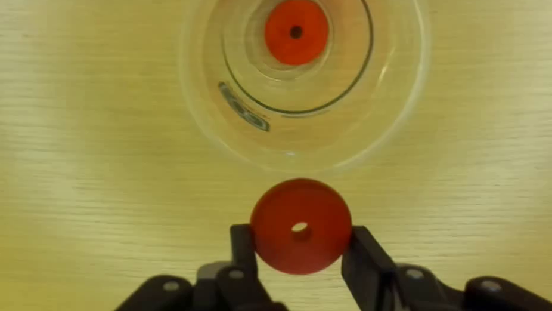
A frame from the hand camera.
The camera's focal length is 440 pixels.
Q1. If the gripper always grabs whichever remaining object is closest to the camera, would it grab the orange disc at (297, 32) later than the red disc at (302, 216)?
A1. Yes

Q2. A gripper starting at the camera moves straight at a fixed speed. Which of the red disc at (302, 216) or the orange disc at (297, 32) takes less time to reach?
A2. The red disc

